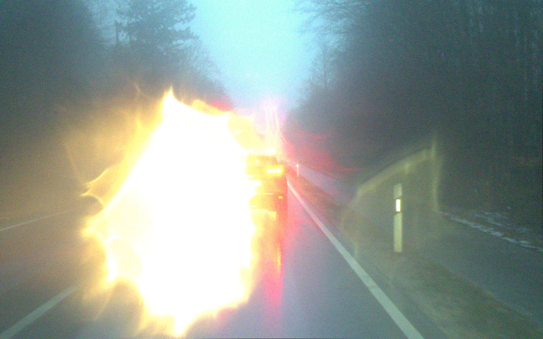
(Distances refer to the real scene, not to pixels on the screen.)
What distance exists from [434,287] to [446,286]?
0.77 ft

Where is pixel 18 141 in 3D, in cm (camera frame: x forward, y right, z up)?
(5513, -1430, 137)

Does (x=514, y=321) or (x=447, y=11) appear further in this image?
(x=447, y=11)

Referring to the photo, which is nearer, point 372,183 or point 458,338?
point 458,338

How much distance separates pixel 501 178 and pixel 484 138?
30.5 ft

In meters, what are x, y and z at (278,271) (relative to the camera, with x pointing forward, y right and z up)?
(20.83, 0.20, -2.26)

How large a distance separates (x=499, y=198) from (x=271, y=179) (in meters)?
17.5

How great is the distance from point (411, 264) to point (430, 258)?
90cm

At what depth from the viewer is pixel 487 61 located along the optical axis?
38.3 m

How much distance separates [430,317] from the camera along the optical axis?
9.44 meters

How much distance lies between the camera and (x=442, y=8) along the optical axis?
39080 mm

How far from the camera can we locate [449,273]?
12570mm

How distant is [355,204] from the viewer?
15137mm

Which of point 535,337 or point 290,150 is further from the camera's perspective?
point 290,150

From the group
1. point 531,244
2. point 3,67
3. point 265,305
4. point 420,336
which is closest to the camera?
point 420,336

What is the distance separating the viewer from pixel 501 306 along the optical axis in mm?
10240

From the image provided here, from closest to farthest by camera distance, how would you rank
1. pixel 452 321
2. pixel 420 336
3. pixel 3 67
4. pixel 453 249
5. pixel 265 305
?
1. pixel 420 336
2. pixel 452 321
3. pixel 453 249
4. pixel 265 305
5. pixel 3 67

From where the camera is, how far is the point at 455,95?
53905 millimetres

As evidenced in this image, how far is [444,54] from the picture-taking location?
5322cm

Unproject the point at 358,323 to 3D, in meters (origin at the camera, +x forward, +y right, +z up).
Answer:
(8.52, 0.78, -1.38)

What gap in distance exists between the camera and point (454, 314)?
956 cm

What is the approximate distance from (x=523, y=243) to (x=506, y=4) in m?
15.0

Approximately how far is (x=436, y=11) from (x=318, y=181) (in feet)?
65.6
